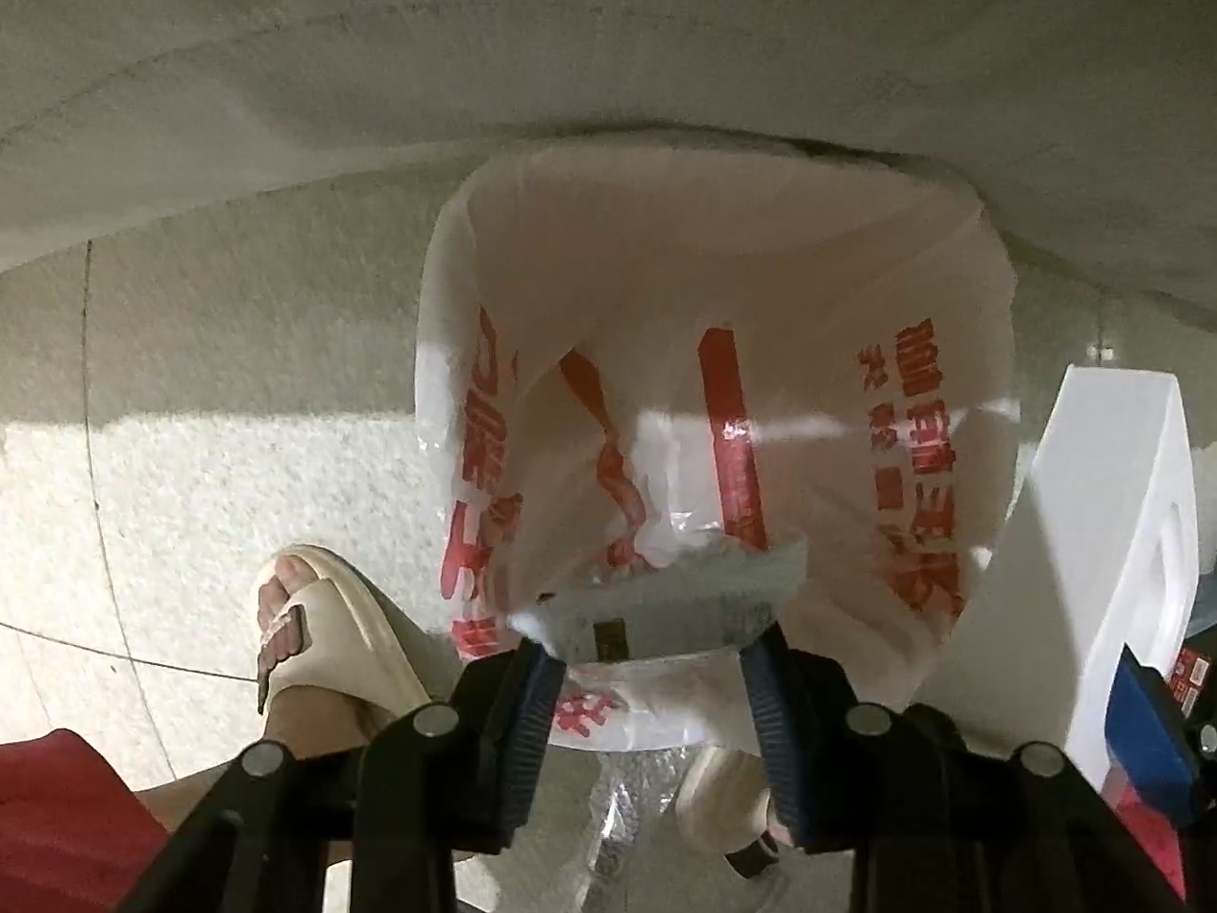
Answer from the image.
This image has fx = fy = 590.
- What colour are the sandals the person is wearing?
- Cream or off-white
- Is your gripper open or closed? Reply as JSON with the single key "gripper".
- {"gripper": "open"}
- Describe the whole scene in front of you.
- I'm looking down at a bin lined with a white plastic bag with red printing, and a pale packet is near my two black jaws. A person wearing sandals is standing by the bin on a light, speckled floor. A white plastic object is to the right, and a greyish surface stretches across the top of the view.
